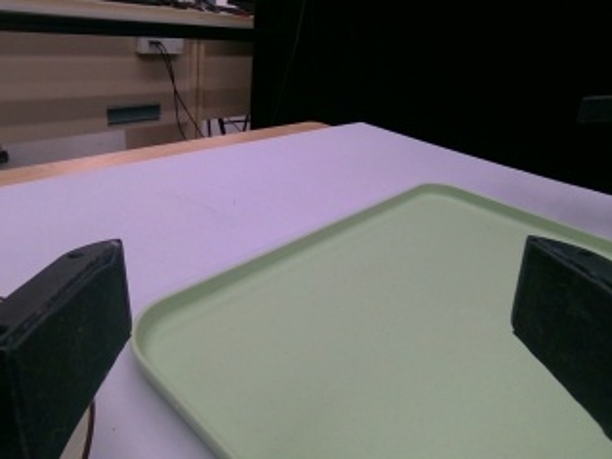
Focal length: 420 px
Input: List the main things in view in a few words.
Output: Green tray, white tabletop, black gripper fingers, cables
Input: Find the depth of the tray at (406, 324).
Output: 0.256 m
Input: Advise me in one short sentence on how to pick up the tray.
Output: Grip it firmly by its raised rim and keep it level as you lift.
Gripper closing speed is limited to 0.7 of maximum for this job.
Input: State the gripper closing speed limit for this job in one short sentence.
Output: The gripper closing speed is limited to 0.7 of maximum.
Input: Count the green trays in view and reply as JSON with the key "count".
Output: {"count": 1}
